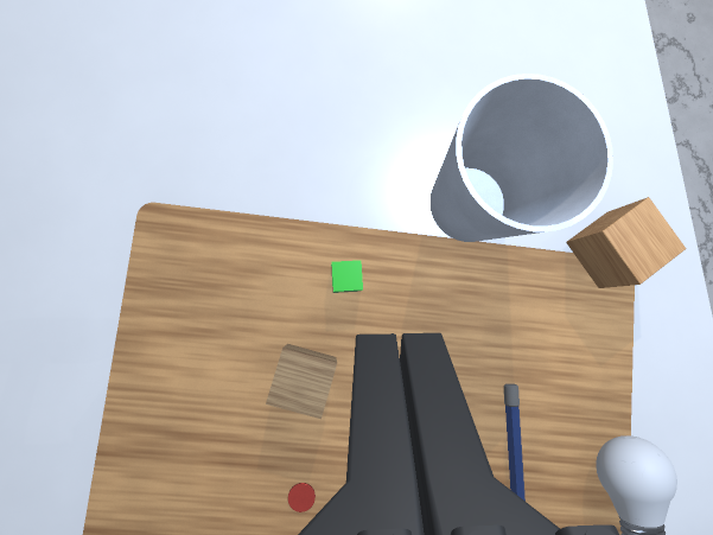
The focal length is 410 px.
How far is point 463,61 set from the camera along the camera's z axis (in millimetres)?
326

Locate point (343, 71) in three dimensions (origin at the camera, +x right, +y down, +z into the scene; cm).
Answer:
(-1.0, -14.9, 31.7)

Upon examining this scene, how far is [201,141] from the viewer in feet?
0.99

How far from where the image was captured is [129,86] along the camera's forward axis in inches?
11.97

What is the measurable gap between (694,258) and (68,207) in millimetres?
470

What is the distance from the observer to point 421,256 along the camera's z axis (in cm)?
30.3

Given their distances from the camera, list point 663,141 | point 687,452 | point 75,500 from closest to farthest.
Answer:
point 75,500 → point 687,452 → point 663,141

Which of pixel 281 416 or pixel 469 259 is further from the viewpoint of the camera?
pixel 469 259

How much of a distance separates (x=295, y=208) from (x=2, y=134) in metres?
0.21

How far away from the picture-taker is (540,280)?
12.10 inches

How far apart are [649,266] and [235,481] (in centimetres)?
30.9

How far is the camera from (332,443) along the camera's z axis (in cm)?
28.4

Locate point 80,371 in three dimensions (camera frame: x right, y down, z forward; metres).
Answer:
(-0.185, 0.070, 0.280)

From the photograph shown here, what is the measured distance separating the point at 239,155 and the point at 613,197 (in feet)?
0.95

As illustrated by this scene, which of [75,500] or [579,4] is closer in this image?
[75,500]

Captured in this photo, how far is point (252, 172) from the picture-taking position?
304mm

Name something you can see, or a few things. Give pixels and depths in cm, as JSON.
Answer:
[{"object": "bulb", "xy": [638, 490], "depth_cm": 25.4}, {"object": "pencil", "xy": [514, 439], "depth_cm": 28.3}, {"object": "coin", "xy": [301, 497], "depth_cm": 27.6}, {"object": "cube", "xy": [301, 381], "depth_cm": 25.3}, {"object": "cup", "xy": [522, 161], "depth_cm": 27.5}]

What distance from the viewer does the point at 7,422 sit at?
273mm
